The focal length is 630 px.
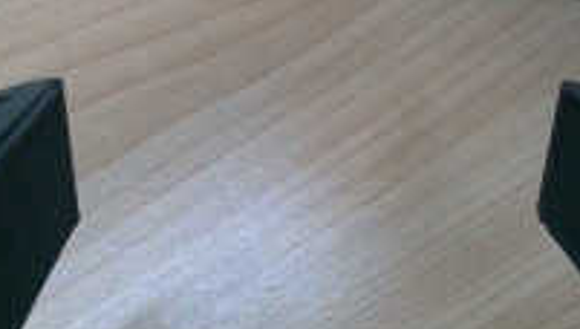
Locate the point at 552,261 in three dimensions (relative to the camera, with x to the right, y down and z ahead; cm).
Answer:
(6.1, 2.3, 14.9)

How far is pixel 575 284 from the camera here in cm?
14.7

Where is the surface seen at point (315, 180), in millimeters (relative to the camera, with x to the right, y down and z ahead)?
(6, 4, 155)

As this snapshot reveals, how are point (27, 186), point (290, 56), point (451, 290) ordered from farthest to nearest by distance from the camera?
1. point (290, 56)
2. point (451, 290)
3. point (27, 186)

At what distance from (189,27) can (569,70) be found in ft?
0.355

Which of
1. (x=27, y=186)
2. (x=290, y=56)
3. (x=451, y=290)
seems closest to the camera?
(x=27, y=186)

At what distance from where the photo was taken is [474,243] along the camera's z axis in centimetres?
15.0

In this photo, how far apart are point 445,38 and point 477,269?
6.9cm

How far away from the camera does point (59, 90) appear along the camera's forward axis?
3.82 inches

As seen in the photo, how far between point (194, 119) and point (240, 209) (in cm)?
2.8

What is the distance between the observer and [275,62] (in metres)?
0.172

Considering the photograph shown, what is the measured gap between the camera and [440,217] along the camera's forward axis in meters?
0.153

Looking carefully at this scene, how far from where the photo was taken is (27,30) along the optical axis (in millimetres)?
171

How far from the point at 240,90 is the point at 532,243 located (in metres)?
0.082

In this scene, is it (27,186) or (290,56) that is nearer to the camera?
(27,186)

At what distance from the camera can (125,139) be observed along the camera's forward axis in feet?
0.515

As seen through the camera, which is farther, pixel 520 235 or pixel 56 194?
pixel 520 235

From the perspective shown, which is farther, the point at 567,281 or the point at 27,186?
the point at 567,281

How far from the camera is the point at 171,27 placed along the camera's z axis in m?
0.175

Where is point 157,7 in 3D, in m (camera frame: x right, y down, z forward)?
(-0.038, -0.046, 0.178)

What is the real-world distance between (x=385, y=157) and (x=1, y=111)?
97 millimetres

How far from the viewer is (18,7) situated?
175 mm

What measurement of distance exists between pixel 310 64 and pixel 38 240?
99 mm
